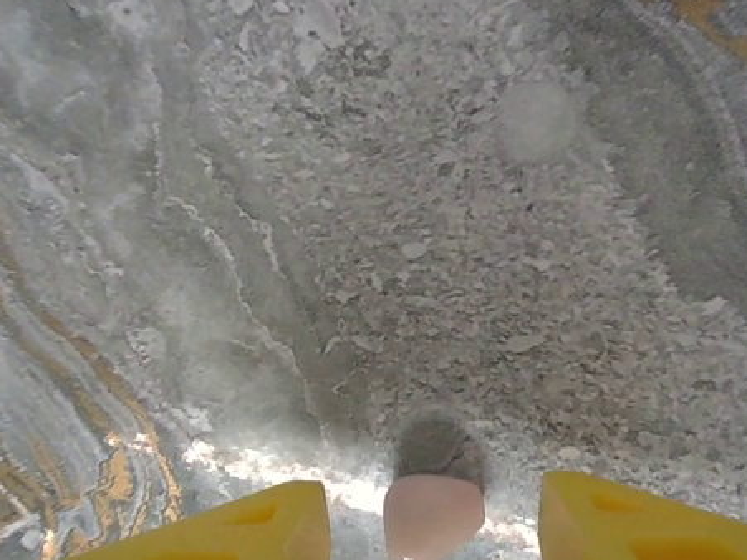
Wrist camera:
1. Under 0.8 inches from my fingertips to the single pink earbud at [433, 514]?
Yes.
